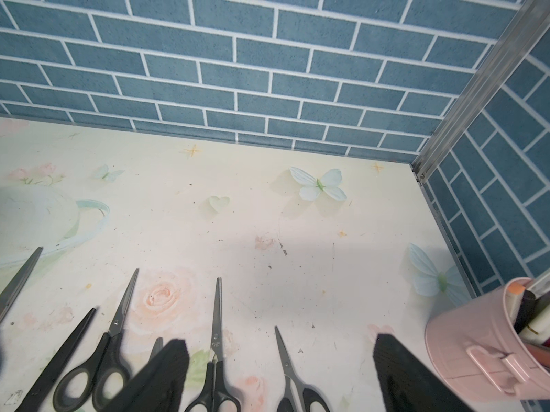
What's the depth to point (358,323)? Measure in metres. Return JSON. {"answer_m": 0.300}
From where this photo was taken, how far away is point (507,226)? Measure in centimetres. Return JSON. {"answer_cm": 35.5}
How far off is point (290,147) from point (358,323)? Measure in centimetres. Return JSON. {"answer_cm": 34.3}
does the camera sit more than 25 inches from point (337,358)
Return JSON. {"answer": false}
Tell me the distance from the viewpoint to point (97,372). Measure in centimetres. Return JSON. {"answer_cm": 23.3}
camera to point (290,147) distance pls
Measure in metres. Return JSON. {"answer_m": 0.508}
